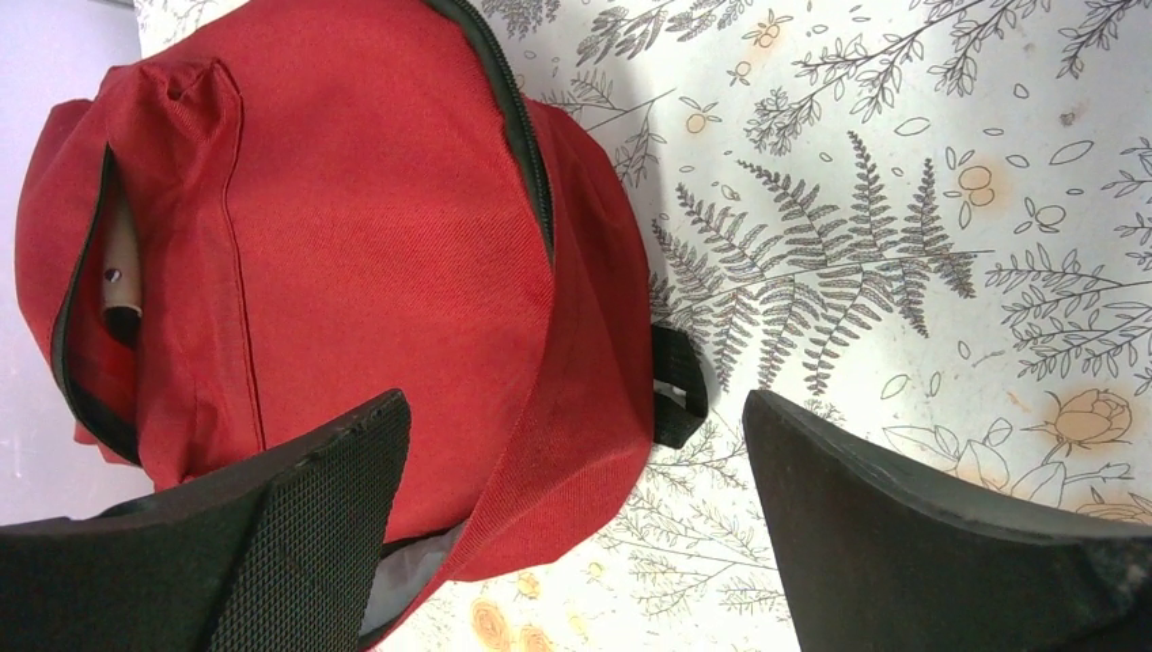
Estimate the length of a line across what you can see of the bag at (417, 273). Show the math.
Real size: about 27.7 cm
Edges: (79, 423), (619, 184)
Size in pixels = sqrt((619 - 79)^2 + (423 - 184)^2) = 591 px
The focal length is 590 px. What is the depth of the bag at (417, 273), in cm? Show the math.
Depth = focal length * real size / size in pixels = 590 * 27.7 / 591 = 27.7 cm
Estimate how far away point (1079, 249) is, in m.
0.178
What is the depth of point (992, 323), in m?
0.194
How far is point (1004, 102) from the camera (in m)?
0.184
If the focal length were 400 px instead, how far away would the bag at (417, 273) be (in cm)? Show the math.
Depth = focal length * real size / size in pixels = 400 * 27.7 / 591 = 18.7 cm
